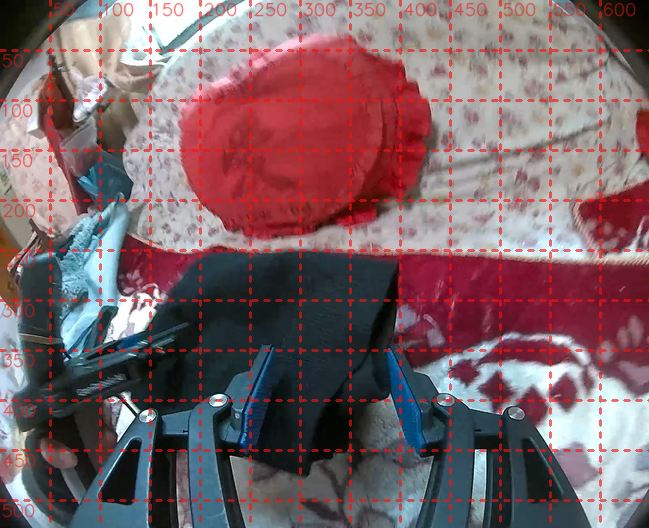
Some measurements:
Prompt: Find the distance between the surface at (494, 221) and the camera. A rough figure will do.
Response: roughly 29 centimetres

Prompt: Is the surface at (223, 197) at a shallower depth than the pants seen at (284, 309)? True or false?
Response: false

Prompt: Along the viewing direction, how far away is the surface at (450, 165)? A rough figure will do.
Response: roughly 30 centimetres

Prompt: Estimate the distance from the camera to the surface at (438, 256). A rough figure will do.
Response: roughly 22 centimetres

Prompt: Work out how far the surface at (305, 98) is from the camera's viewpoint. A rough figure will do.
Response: roughly 24 centimetres

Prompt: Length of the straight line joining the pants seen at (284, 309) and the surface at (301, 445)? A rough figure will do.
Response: roughly 8 centimetres

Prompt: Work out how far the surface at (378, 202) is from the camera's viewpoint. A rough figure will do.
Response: roughly 36 centimetres

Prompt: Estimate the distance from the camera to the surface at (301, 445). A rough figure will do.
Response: roughly 10 centimetres

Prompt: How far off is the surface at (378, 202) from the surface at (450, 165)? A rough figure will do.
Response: roughly 13 centimetres

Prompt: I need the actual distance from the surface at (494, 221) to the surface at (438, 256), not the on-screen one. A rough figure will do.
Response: roughly 17 centimetres

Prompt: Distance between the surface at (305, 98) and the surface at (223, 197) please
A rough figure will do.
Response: roughly 20 centimetres

